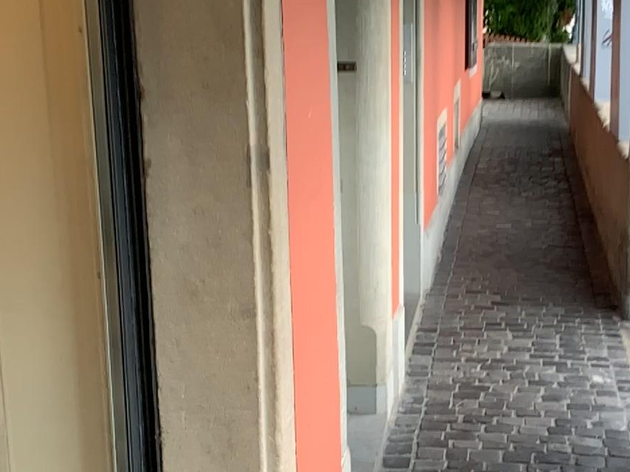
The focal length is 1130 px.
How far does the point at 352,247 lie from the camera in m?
3.55

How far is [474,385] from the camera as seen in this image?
450 centimetres

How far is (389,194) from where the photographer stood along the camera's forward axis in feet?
13.7

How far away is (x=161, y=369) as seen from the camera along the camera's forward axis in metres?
2.02

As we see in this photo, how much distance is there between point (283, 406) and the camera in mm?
2037

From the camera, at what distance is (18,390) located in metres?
2.17

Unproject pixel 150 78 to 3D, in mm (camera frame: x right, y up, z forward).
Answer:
(-270, 261, 1905)

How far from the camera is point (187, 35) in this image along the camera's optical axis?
188cm

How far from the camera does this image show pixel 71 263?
6.79 feet

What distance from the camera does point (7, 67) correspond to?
2.03m

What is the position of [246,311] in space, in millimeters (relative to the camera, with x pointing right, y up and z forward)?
(-118, -130, 1963)
